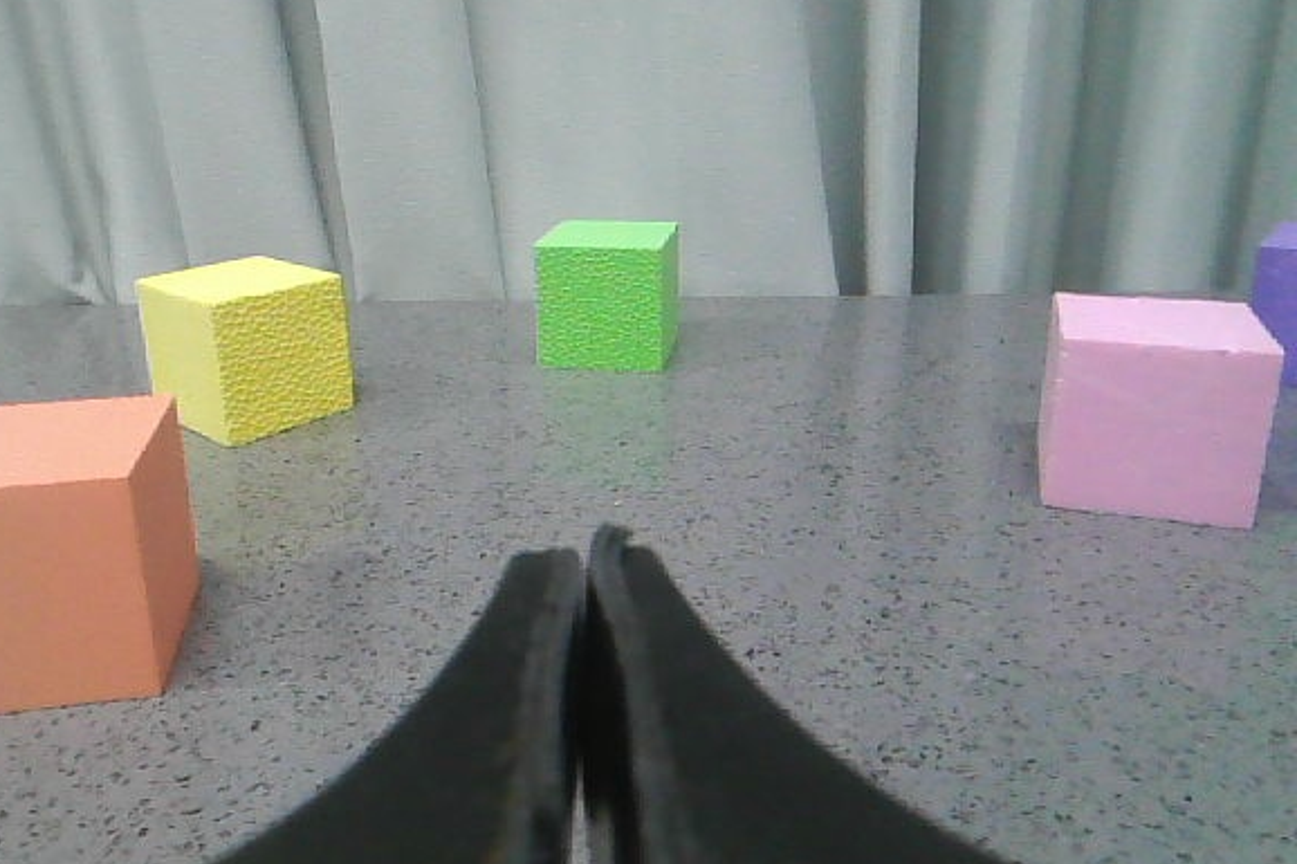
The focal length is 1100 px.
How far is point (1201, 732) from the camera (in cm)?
26.1
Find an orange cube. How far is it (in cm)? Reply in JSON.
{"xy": [30, 553], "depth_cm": 26.8}
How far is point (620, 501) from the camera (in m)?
0.39
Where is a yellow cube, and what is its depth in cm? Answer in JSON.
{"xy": [247, 346], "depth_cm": 44.0}
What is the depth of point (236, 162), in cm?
62.9
